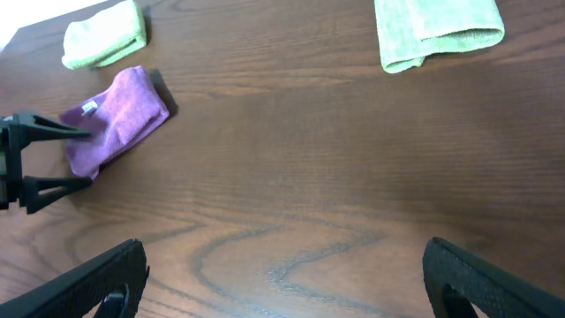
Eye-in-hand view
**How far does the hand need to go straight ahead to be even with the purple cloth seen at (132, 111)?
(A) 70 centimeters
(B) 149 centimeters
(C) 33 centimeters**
(C)

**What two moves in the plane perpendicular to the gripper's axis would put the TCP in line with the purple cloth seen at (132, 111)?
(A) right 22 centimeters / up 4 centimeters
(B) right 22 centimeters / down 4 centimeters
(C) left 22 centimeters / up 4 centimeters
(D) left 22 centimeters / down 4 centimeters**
(D)

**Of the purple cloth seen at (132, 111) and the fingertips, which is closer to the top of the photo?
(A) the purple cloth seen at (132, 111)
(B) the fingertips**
(A)

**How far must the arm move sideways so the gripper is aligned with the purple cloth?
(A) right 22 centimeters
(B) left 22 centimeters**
(B)

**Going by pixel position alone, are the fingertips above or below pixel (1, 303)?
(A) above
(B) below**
(A)

